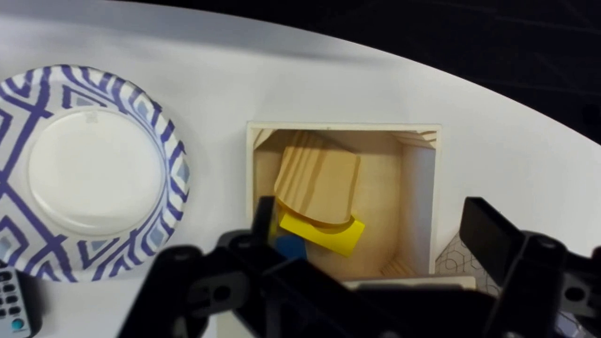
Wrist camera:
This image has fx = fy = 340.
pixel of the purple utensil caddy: Purple utensil caddy not visible
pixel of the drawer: (x=345, y=126)
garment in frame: 0
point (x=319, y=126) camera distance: 224 mm
